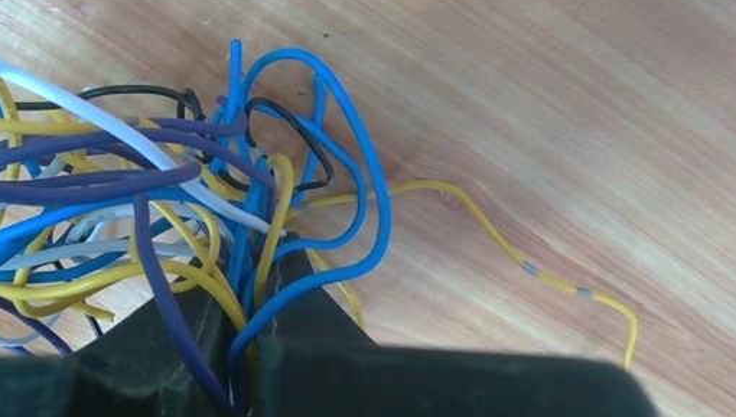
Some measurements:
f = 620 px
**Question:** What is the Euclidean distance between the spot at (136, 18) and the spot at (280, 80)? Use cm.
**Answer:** 3.3 centimetres

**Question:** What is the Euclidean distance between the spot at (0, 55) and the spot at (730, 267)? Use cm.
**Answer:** 17.4 centimetres

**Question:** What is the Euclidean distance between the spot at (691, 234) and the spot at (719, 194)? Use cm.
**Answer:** 1.1 centimetres

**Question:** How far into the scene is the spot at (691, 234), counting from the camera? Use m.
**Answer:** 0.153 metres

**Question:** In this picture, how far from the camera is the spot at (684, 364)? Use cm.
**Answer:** 17.6 centimetres

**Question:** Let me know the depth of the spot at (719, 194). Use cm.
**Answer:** 14.8 centimetres

